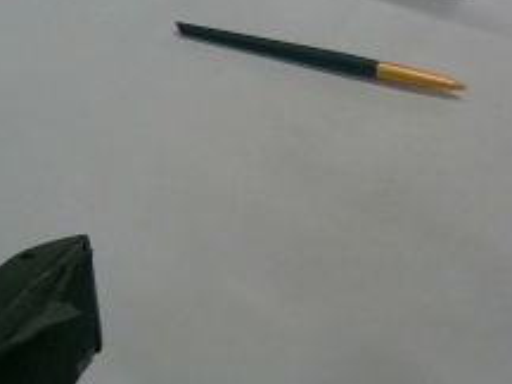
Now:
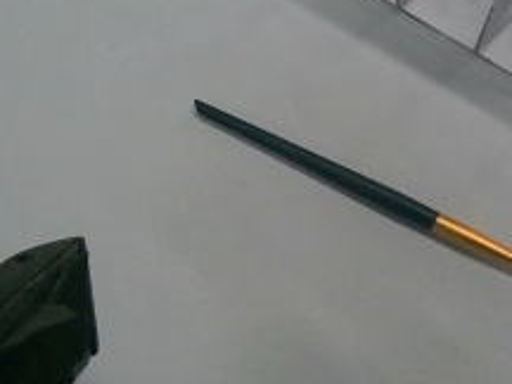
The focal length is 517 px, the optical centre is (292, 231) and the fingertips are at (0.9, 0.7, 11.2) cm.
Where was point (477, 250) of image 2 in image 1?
[413, 82]
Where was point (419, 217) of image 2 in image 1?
[364, 69]
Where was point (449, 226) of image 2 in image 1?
[388, 68]
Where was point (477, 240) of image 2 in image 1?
[411, 74]
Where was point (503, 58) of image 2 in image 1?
out of view
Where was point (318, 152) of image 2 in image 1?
[276, 39]
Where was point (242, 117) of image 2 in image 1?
[215, 27]
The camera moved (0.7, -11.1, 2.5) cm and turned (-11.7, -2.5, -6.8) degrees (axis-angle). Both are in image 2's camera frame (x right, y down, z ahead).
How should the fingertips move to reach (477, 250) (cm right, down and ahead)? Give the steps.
In image 1: (413, 82)
Lens distortion: small
With the camera's turn undone = (413, 82) rotated by (11.7, 2.5, 6.8) degrees = (473, -25)
Shift in y = -25 - 250 = -275 px
Pixels from centre = -25 - 231 = -256 px
Depth = (focal length * move down - pixels from centre * move ahead) / shift = (517 * (-11.1) - (-256) * 2.5) / (-275) = (-5738.7 - (-640)) / (-275) = -5098.7 / (-275) = 18.5 cm
Right of the camera = (x - centre x) * depth / focal length = (477 - 292) * 18.5 / 517 = 6.6 cm
Down from the camera = (y - centre y) * depth / focal length = (250 - 231) * 18.5 / 517 = 0.7 cm
From the fingertips = (right, down, depth) - fingertips = (6.6, 0.7, 18.5) - (0.9, 0.7, 11.2) = (5.7, 0.0, 7.3) cm
Between the fingers? no
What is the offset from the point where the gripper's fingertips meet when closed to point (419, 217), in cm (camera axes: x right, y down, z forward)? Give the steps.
In image 1: (364, 69)
Lens distortion: small
With the camera's turn undone = (364, 69) rotated by (11.7, 2.5, 6.8) degrees = (422, -46)
Shift in y = -46 - 217 = -263 px
Pixels from centre = -46 - 231 = -277 px
Depth = (focal length * move down - pixels from centre * move ahead) / shift = (517 * (-11.1) - (-277) * 2.5) / (-263) = (-5738.7 - (-692.5)) / (-263) = -5046.2 / (-263) = 19.2 cm
Right of the camera = (x - centre x) * depth / focal length = (419 - 292) * 19.2 / 517 = 4.7 cm
Down from the camera = (y - centre y) * depth / focal length = (217 - 231) * 19.2 / 517 = -0.5 cm
From the fingertips = (right, down, depth) - fingertips = (4.7, -0.5, 19.2) - (0.9, 0.7, 11.2) = (3.8, -1.2, 8.0) cm
Between the fingers? no
